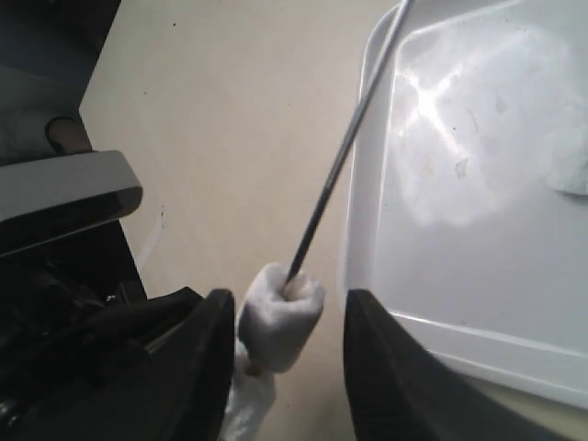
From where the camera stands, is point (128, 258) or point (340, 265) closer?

Point (340, 265) sits closer.

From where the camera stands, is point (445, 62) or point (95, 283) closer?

Point (445, 62) sits closer.

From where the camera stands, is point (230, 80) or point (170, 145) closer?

Point (230, 80) sits closer.

